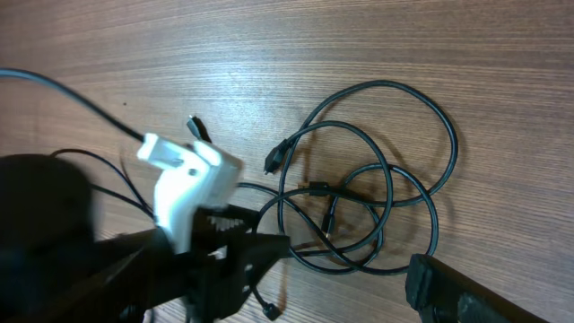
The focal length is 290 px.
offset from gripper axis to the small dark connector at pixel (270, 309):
18 millimetres left and 236 millimetres down
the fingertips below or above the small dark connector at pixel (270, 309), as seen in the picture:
Above
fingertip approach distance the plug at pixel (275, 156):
224 millimetres
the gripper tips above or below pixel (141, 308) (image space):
Above
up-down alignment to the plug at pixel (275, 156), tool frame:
59 millimetres down
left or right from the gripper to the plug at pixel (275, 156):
Left
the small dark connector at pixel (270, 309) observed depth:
348 millimetres
